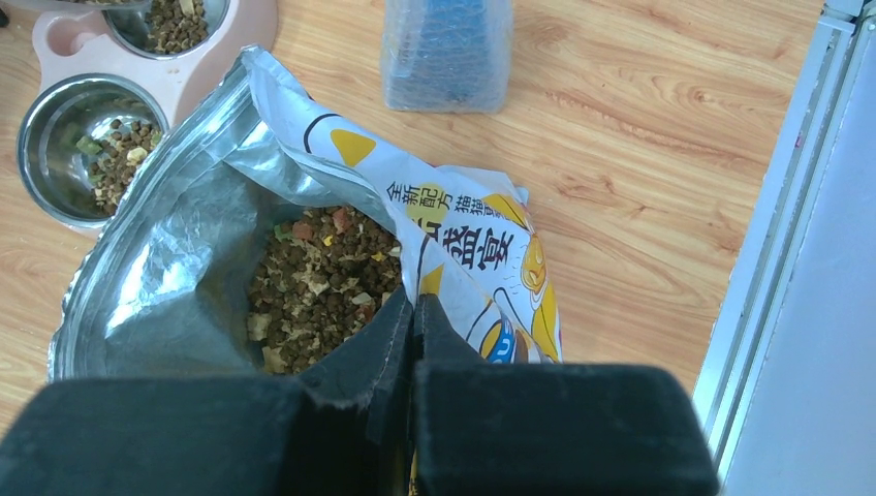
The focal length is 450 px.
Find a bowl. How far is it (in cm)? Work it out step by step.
Position in the image: (74, 111)
Endpoints: (40, 206), (124, 79)
Size in pixels = √((124 − 40)² + (206 − 79)²) = 152 px
True size ≈ 13.2 cm
Distance = focal length × true size / size in pixels = 450 × 13.2 / 152 = 39.1 cm
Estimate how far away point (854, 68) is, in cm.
45.9
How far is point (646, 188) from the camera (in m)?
0.425
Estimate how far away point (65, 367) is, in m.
0.183
